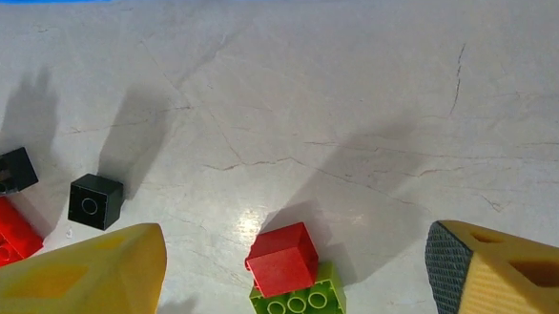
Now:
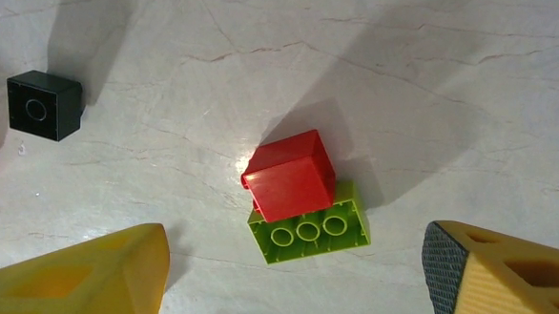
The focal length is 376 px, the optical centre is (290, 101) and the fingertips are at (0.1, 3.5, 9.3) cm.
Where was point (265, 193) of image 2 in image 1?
[263, 272]
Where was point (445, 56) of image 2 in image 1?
[396, 170]
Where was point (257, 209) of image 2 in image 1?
[256, 286]
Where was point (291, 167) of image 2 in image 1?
[283, 252]
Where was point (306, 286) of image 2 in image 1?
out of view
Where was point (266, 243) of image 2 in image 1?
out of view
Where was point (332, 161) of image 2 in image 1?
[316, 247]
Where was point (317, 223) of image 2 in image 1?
[303, 298]
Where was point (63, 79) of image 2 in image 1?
[109, 180]
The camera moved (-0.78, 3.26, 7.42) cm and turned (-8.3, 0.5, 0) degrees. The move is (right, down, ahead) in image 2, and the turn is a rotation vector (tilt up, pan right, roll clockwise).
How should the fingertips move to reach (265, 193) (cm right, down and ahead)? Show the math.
Match in image 1: (263, 272)
Lens distortion: small, but the point shifts too little to triangulate reliably
Depth by eye ≈ 19.6 cm
Right of the camera = (x − centre x) × depth / focal length = (265 − 290) × 19.6 / 376 = -1.3 cm
Down from the camera = (y − centre y) × depth / focal length = (193 − 101) × 19.6 / 376 = 4.8 cm
Offset = (right, down, depth) − fingertips = (-1.3, 4.8, 19.6) − (0.1, 3.5, 9.3) = (-1.4, 1.3, 10.3) cm
Between the fingers? no
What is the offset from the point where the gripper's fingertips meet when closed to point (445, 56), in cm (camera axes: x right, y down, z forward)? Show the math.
Match in image 1: (396, 170)
Lens distortion: small
With the camera's turn undone = (396, 170) rotated by (8.3, -0.5, 0) degrees = (391, 115)
Disparity in y = 115 − 56 = 59 px
Pixels from centre = 115 − 101 = 14 px
Depth = (focal length × move down − pixels from centre × move ahead) / disparity = (376 × 3.26 − 14 × 7.42) / 59 = (1225.76 − 103.88) / 59 = 1121.88 / 59 = 19.0 cm
Right of the camera = (x − centre x) × depth / focal length = (445 − 290) × 19.0 / 376 = 7.8 cm
Down from the camera = (y − centre y) × depth / focal length = (56 − 101) × 19.0 / 376 = -2.3 cm
Offset = (right, down, depth) − fingertips = (7.8, -2.3, 19.0) − (0.1, 3.5, 9.3) = (7.7, -5.8, 9.7) cm
Between the fingers? no
